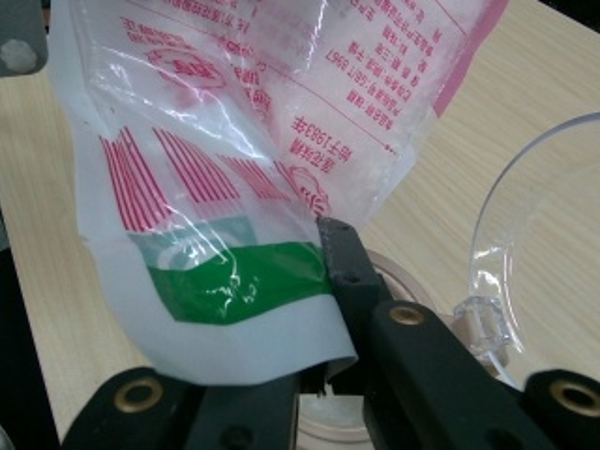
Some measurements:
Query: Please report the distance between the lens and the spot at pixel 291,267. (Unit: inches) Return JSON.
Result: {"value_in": 3.0}
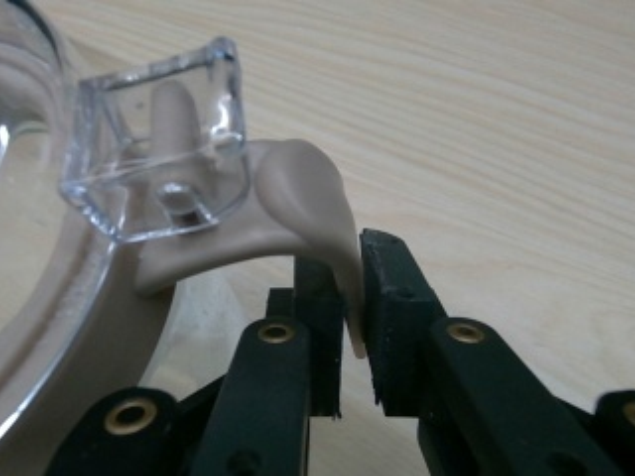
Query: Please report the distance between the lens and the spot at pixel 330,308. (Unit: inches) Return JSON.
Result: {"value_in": 3.1}
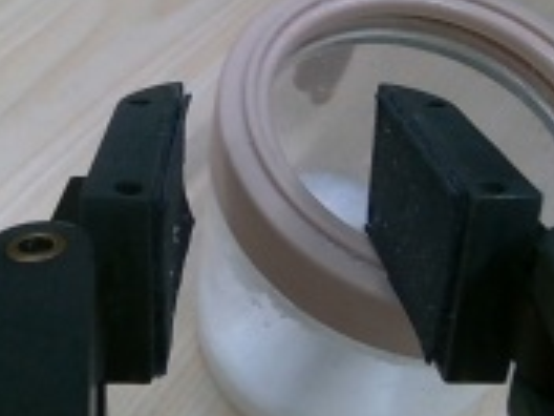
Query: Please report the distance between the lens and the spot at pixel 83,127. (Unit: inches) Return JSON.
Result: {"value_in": 8.9}
